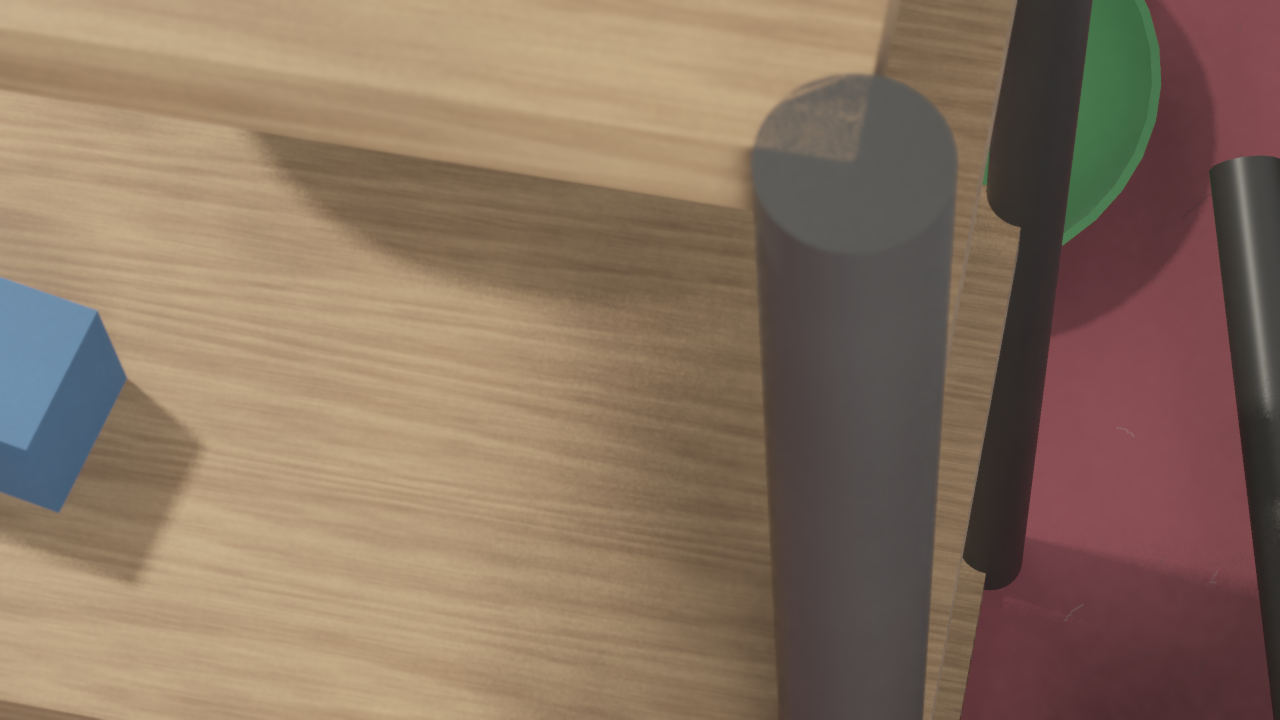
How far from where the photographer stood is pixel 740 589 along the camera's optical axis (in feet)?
1.89

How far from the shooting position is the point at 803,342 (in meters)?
0.36

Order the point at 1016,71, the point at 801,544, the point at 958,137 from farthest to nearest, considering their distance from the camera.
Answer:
the point at 1016,71 → the point at 958,137 → the point at 801,544

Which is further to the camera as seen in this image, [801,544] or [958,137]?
[958,137]

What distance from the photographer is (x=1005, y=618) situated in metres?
1.08

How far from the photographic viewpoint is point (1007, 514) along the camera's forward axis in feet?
3.38

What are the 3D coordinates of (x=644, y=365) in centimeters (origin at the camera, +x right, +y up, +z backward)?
(0.1, -0.1, -59.4)

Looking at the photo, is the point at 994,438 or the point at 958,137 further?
the point at 994,438

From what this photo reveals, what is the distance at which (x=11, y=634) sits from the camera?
57.9 cm

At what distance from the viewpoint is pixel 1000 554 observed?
106.0cm

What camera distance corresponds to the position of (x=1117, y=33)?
1139 millimetres

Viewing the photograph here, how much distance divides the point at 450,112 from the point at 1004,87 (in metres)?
0.47

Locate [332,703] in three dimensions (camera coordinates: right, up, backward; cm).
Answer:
(-5.1, -5.7, -57.0)

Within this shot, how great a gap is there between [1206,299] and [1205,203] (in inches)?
1.42

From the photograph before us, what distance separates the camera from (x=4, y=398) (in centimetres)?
56.8

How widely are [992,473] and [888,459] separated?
0.62 m

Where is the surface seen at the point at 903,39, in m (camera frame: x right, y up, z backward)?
(0.048, 0.058, -0.620)

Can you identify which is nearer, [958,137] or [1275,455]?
[958,137]

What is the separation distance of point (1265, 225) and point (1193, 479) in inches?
5.63

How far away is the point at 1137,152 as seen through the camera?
1.10 meters

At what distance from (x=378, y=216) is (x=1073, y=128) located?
268 mm

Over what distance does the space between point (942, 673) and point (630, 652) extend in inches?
19.71

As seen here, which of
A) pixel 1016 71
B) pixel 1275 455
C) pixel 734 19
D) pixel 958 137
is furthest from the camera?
pixel 1275 455
